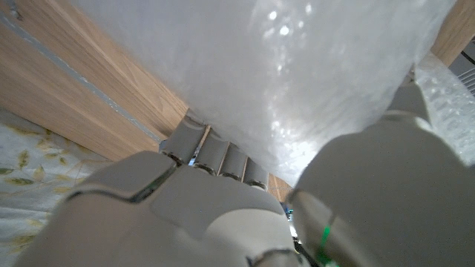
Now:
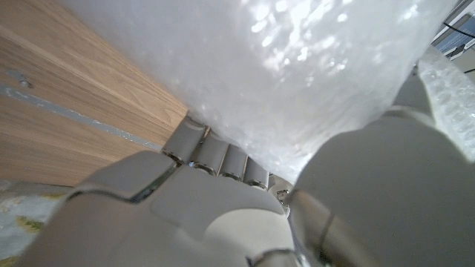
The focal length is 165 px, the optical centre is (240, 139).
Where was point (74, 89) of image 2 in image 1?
[67, 39]
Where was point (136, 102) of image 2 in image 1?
[130, 78]
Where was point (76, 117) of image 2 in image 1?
[64, 67]
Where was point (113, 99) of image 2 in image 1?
[107, 65]
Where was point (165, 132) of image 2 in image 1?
[153, 117]
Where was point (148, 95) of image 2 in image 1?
[145, 76]
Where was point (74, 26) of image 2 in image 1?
out of view
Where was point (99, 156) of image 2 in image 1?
[79, 111]
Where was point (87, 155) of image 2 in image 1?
[67, 106]
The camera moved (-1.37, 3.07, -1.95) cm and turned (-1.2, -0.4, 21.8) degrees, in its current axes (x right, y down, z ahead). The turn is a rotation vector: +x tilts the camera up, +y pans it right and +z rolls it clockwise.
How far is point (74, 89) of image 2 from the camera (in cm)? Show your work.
Same point in image 1: (67, 39)
Lens distortion: small, but non-square pixels can throw off triangulation
Depth ≈ 21.4 cm
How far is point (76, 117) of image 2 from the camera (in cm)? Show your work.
Same point in image 1: (64, 67)
Lens distortion: small, but non-square pixels can throw off triangulation
Depth ≈ 25.1 cm
